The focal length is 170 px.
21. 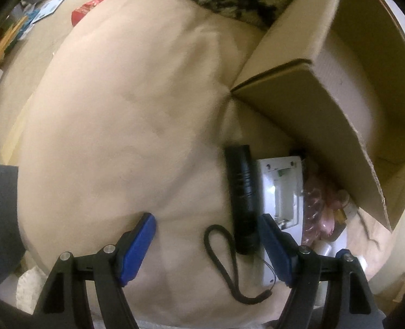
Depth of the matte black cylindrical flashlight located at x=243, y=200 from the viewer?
99 millimetres
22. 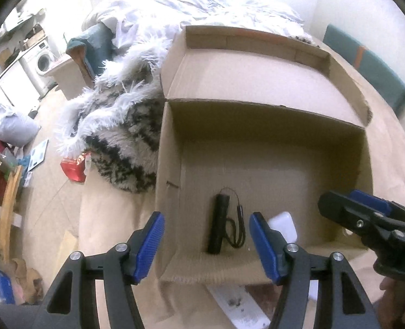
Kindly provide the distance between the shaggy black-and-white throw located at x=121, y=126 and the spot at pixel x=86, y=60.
279 millimetres
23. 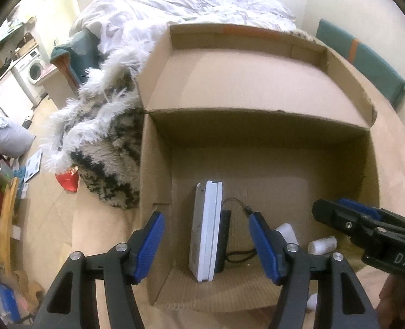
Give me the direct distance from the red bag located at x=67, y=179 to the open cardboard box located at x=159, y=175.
844 millimetres
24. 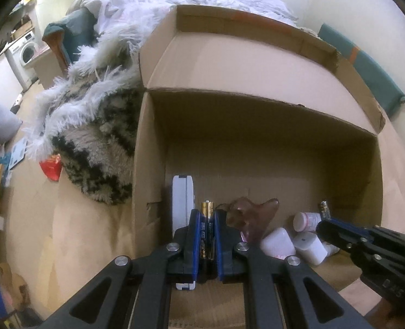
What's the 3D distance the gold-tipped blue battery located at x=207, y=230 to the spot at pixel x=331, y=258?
237 millimetres
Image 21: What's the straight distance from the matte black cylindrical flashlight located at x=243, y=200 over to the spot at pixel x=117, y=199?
73 millimetres
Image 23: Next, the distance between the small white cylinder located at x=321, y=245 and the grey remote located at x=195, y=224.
186 millimetres
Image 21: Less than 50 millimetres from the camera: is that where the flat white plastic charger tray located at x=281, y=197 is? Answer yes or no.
no
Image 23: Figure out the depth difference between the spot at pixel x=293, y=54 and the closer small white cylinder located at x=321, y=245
40 millimetres
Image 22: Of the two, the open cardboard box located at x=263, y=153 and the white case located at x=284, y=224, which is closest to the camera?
the white case
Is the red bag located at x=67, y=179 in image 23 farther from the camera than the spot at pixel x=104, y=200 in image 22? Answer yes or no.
yes
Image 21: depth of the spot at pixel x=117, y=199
81 millimetres
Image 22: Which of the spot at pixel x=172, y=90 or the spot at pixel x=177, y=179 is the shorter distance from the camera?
the spot at pixel x=172, y=90
